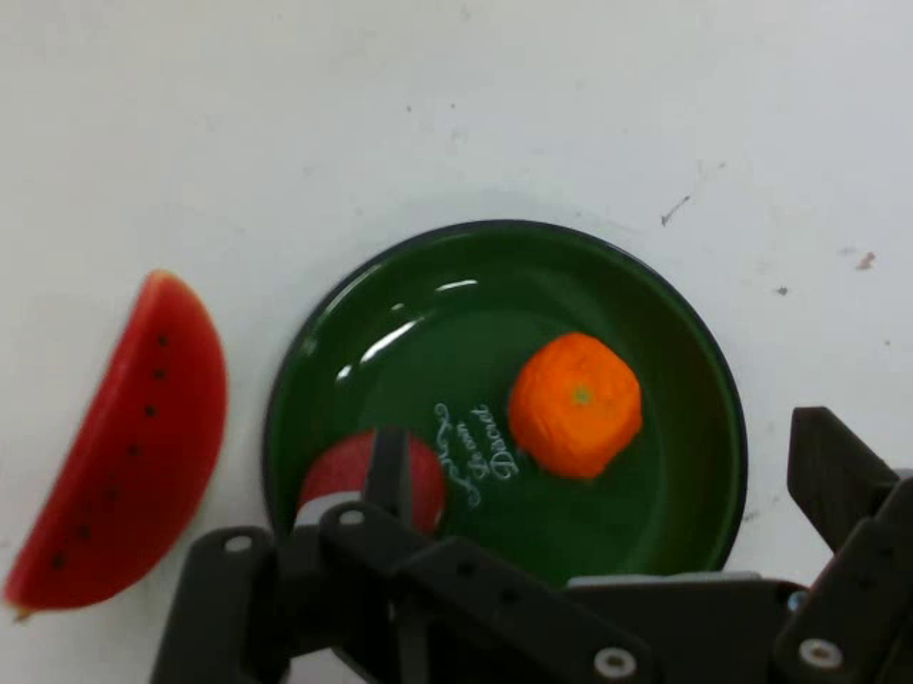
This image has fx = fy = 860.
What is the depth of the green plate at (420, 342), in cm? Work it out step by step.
Physical size ≈ 21.6 cm
Edges: (287, 357), (744, 438)
Size in the image = √((744 − 287)² + (438 − 357)²) = 464 px
Depth = focal length × physical size ÷ size in the image = 860 × 21.6 ÷ 464 = 40.0 cm
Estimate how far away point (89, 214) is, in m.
0.48
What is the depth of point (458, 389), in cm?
43.5
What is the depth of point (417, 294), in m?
0.44
